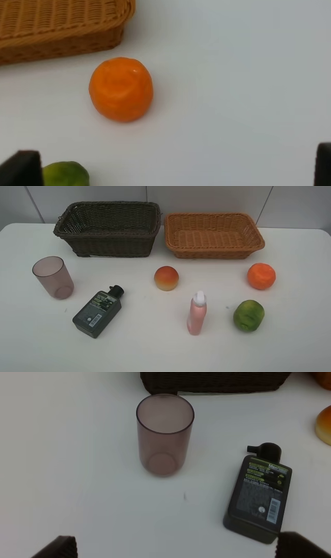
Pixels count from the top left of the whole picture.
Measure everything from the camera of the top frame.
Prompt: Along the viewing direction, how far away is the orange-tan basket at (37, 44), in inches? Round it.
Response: approximately 20 inches

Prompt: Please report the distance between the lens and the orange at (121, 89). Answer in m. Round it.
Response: approximately 0.44 metres

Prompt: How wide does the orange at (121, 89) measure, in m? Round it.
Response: approximately 0.07 metres

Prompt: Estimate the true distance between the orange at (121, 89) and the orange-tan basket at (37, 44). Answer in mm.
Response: approximately 140 millimetres

